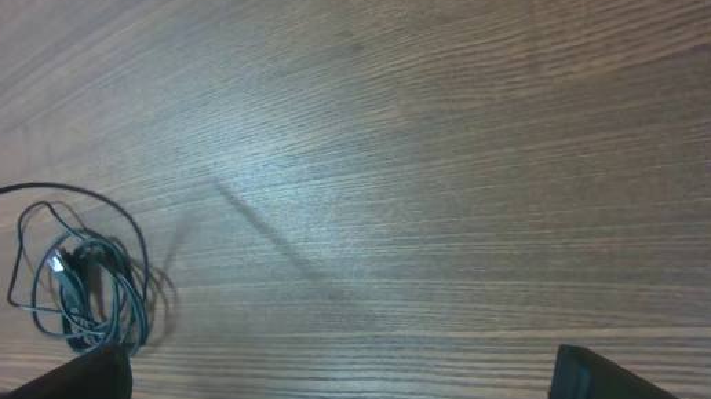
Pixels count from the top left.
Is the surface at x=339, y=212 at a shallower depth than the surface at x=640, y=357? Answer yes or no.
No.
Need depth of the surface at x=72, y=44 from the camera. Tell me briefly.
The surface at x=72, y=44 sits about 0.407 meters away.
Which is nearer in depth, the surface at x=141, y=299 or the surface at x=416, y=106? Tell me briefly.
Closer: the surface at x=416, y=106
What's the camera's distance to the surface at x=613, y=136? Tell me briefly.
Maybe 0.209 meters.
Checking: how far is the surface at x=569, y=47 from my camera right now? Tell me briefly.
Its depth is about 0.217 meters.
